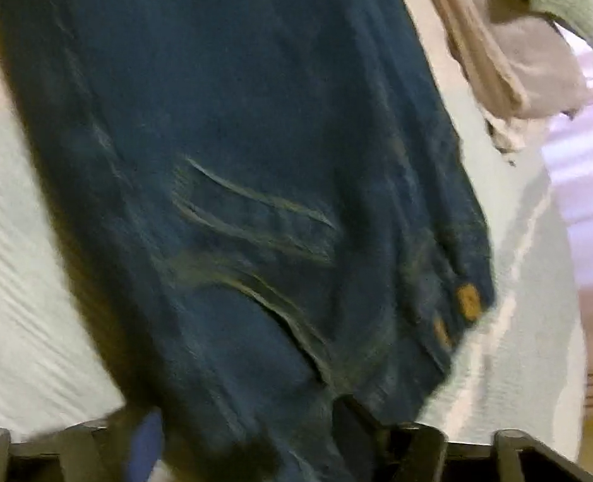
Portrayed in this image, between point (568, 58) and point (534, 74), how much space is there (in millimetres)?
122

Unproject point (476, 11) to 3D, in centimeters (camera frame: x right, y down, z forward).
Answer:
(29.5, -37.3, 66.9)

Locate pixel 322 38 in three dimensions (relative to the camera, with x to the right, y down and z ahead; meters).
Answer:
(0.018, -0.120, 0.266)

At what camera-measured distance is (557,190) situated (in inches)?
60.70

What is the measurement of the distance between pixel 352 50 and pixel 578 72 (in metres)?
0.726

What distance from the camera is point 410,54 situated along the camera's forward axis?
0.440 meters

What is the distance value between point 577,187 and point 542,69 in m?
0.982

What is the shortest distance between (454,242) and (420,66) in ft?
0.650

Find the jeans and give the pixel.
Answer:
[240,170]

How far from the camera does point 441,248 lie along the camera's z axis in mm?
357

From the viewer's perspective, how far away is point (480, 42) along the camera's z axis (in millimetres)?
676

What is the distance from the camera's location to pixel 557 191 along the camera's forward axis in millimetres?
1543

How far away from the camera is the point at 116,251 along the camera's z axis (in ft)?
0.463

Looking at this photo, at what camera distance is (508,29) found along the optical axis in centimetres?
67.8

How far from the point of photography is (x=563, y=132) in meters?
1.467
